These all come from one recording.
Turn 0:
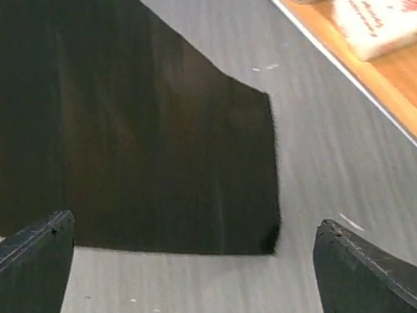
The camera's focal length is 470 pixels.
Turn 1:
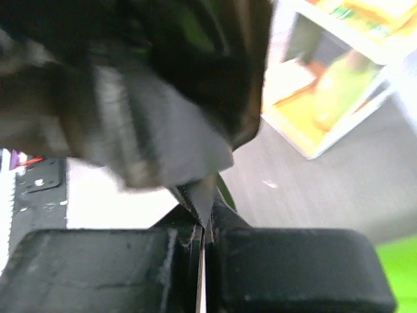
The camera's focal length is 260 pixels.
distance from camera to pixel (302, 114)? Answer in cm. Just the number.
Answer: 51.7
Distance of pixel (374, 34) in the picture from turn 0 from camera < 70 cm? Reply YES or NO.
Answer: YES
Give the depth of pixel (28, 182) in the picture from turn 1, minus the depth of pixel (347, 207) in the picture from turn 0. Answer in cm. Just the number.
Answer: 6.5
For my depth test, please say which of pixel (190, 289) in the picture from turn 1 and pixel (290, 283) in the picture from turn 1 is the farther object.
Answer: pixel (190, 289) in the picture from turn 1
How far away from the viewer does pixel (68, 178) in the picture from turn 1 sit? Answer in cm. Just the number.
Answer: 48.9
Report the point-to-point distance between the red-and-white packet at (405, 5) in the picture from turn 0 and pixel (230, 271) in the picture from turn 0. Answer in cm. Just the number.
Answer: 30.9
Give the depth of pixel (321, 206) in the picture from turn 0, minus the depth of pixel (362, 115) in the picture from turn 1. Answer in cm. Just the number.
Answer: -8.6
